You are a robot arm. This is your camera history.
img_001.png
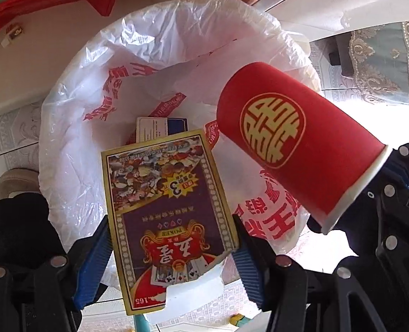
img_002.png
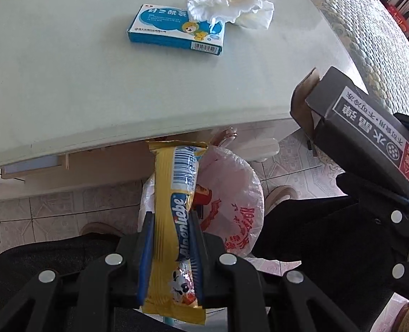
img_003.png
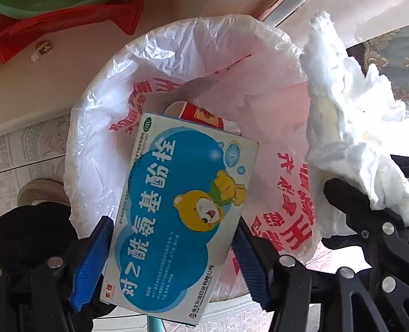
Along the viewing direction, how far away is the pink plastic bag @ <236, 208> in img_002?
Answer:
47.2 cm
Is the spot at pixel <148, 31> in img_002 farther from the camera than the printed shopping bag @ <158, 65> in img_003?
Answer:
Yep
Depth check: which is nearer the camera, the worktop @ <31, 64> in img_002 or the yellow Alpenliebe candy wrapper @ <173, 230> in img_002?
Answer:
The yellow Alpenliebe candy wrapper
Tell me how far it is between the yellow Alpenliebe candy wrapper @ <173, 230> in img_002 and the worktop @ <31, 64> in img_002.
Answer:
27.9 cm
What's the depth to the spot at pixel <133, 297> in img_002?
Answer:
6.4 cm
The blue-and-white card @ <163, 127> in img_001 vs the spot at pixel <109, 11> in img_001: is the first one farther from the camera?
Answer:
Yep
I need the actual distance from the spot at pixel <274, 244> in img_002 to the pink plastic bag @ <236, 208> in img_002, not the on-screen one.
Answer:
15.8 cm
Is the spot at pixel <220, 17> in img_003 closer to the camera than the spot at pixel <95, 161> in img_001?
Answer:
Yep
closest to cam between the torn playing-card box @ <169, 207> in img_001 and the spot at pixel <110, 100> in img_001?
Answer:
The torn playing-card box @ <169, 207> in img_001
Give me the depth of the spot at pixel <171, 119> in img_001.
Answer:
34.2 cm
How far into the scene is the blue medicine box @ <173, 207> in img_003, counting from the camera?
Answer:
10.1 cm
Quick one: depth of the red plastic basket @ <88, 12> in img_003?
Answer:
16.2 cm
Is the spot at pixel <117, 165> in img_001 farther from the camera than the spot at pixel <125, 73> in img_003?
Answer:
Nope
